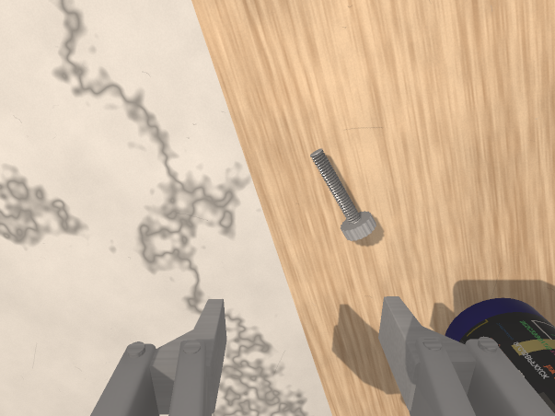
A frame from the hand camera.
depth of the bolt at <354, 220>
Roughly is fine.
8 inches
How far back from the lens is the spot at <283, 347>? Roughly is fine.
10 inches
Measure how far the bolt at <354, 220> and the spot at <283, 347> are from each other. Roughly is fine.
4 inches
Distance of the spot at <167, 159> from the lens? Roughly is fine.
8 inches
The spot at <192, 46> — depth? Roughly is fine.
7 inches
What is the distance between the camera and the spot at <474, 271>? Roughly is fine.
9 inches
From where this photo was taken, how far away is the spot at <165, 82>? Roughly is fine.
7 inches
